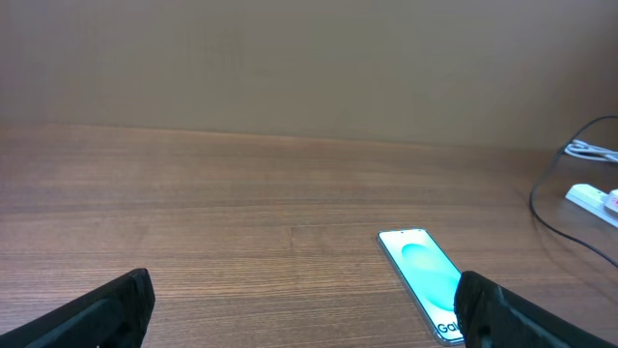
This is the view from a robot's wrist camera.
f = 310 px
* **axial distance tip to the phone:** 0.186 meters
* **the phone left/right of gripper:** Right
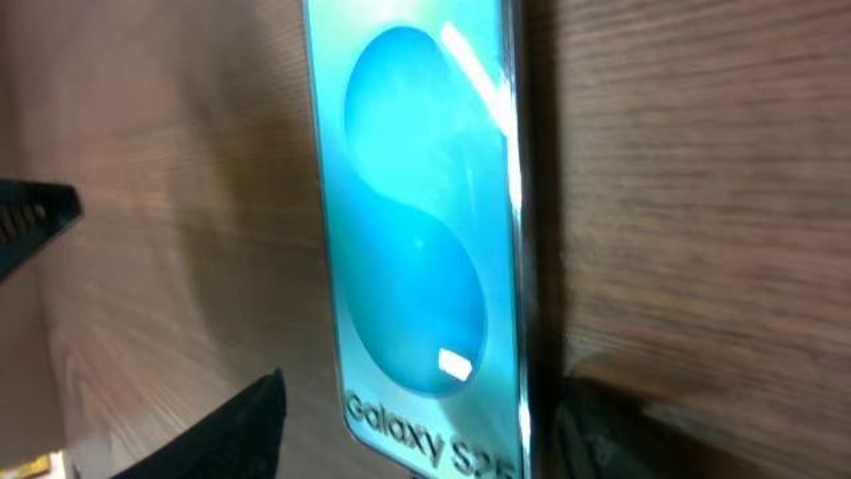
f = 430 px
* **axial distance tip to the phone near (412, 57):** 0.037 meters
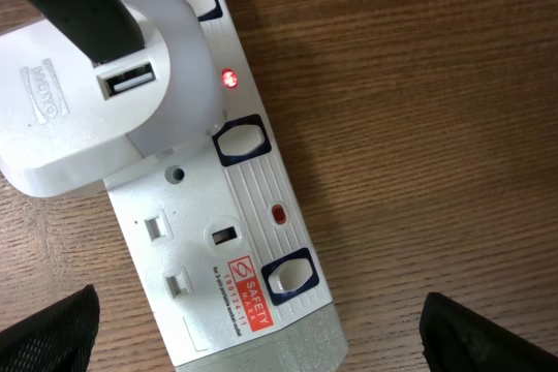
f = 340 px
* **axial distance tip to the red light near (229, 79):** 0.053 meters
